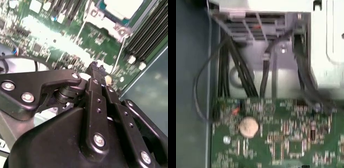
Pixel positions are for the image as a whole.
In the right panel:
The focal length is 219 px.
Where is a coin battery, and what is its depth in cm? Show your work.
Location: (248, 127)
Edge pixels: (240, 120), (257, 132)
Span in the image = √((257 - 240)² + (132 - 120)²) = 21 px
True span ≈ 2.1 cm
Depth = focal length × true span / span in the image = 219 × 2.1 / 21 = 21.9 cm
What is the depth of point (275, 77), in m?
0.247
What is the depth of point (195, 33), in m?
0.193
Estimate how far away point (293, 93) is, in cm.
24.5
